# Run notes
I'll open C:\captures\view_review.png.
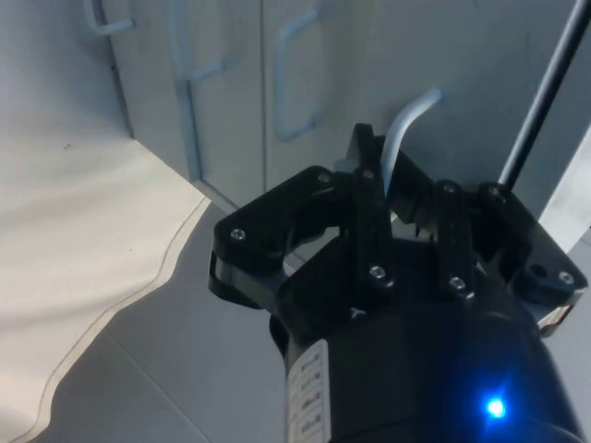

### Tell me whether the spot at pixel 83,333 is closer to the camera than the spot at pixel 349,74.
no

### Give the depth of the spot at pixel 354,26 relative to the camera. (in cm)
25.4 centimetres

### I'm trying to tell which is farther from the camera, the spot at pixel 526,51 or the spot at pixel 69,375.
the spot at pixel 69,375

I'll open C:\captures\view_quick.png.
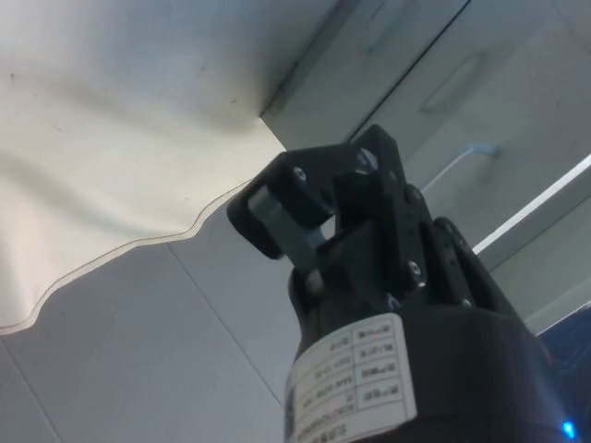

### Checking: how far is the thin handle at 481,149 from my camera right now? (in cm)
32.4 centimetres

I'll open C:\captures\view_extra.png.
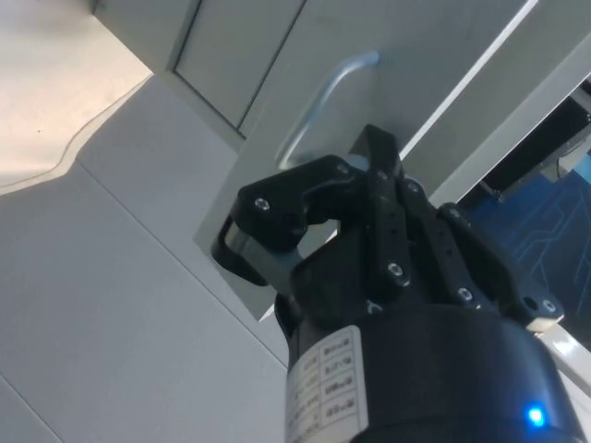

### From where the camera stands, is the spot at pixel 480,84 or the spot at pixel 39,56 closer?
the spot at pixel 480,84

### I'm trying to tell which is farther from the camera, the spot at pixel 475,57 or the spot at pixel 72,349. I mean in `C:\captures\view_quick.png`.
the spot at pixel 72,349

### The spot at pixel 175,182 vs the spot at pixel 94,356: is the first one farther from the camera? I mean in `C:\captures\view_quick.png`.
no

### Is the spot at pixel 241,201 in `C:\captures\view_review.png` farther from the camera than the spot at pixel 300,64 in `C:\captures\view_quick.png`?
no

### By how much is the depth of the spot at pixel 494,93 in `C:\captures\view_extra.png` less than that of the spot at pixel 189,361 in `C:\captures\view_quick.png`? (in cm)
88.6 centimetres

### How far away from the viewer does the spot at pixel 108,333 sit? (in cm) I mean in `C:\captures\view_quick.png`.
122.8 centimetres

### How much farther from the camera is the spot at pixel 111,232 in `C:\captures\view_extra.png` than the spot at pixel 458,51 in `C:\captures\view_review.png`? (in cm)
99.1 centimetres

